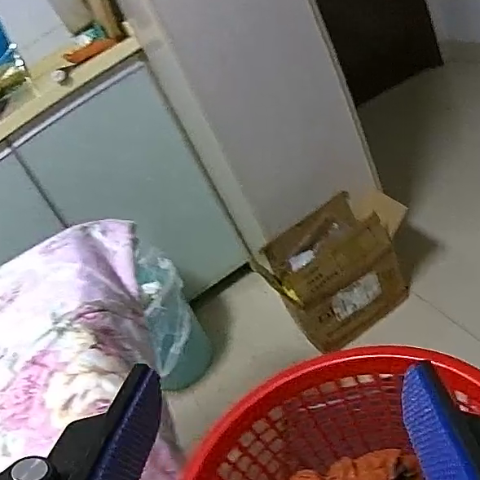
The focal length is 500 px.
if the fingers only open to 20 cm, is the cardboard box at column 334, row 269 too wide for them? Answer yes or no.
Yes
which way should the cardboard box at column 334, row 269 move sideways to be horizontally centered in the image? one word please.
Left
